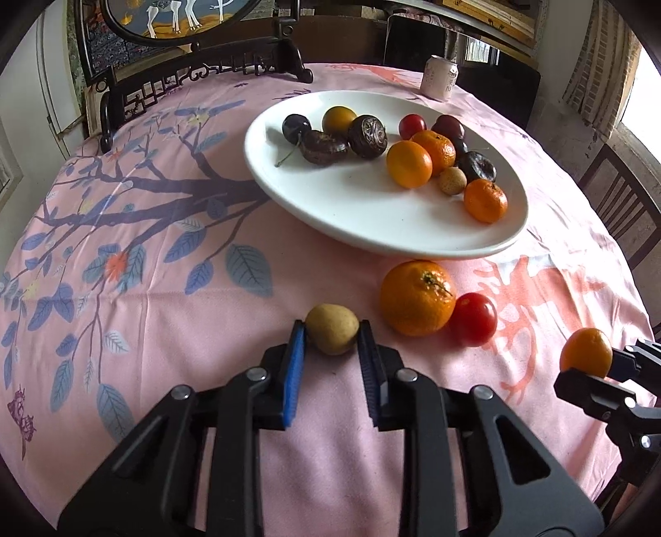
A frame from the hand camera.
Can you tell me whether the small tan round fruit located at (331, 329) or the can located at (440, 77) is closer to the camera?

small tan round fruit

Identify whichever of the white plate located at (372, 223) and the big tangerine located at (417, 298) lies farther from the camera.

white plate

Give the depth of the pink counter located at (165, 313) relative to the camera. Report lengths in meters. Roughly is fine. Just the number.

0.13

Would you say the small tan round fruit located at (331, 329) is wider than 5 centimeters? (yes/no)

no

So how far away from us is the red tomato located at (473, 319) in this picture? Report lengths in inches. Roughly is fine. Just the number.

5

